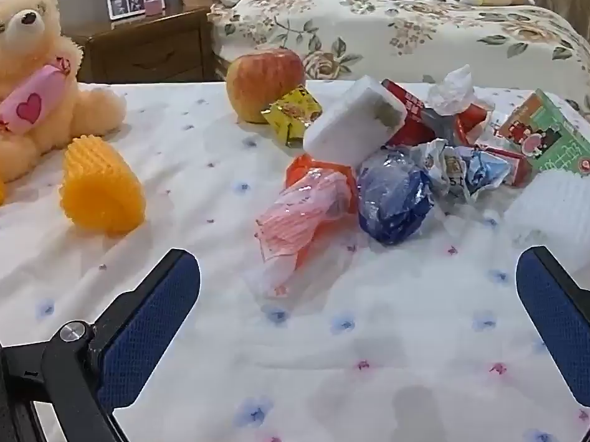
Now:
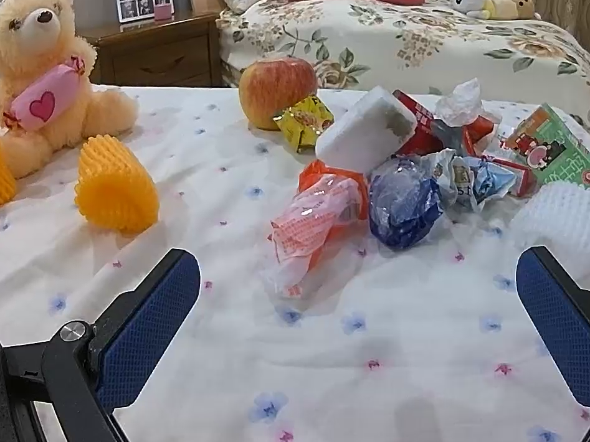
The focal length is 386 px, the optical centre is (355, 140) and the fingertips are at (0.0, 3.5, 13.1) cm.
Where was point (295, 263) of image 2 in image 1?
[280, 262]
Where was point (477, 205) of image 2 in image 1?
[470, 195]
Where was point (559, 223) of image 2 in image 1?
[555, 213]
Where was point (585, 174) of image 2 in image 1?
[582, 162]
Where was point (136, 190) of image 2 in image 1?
[120, 191]
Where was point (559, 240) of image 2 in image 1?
[555, 231]
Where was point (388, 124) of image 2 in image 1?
[376, 114]
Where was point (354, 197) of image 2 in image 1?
[342, 191]
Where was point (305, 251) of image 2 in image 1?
[291, 249]
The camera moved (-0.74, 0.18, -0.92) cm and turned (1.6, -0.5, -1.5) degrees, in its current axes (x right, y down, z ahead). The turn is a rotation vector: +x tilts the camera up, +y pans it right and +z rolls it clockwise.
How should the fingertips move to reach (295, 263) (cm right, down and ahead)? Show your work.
Match in image 1: (280, 262)
Lens distortion: small
Corrected for the turn = (280, 262) rotated by (-1.6, 0.5, 1.5) degrees = (279, 272)
Disparity in x = 279 - 295 = -16 px
Pixels from centre = 279 - 355 = -76 px
Depth = (focal length * move right - pixels from centre * move ahead) / disparity = (386 * (-0.74) - (-76) * (-0.92)) / (-16) = (-285.64 - 69.92) / (-16) = -355.56 / (-16) = 22.2 cm
Right of the camera: about -3.6 cm
Down from the camera: about 7.4 cm
From the fingertips = (right, down, depth) - fingertips = (-3.6, 7.4, 22.2) - (0.0, 3.5, 13.1) = (-3.6, 3.9, 9.1) cm
If I closed now, would that point be between the fingertips? no
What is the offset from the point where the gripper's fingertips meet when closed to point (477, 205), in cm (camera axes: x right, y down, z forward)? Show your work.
Match in image 1: (470, 195)
Lens distortion: small
Corrected for the turn = (470, 195) rotated by (-1.6, 0.5, 1.5) degrees = (473, 209)
Disparity in x = 473 - 477 = -4 px, too small to triangulate
Depth: about 29.1 cm
Right of the camera: about 9.6 cm
Down from the camera: about 5.1 cm
From the fingertips = (right, down, depth) - fingertips = (9.6, 5.1, 29.1) - (0.0, 3.5, 13.1) = (9.6, 1.6, 16.0) cm
If I closed now, would that point be between the fingertips? no
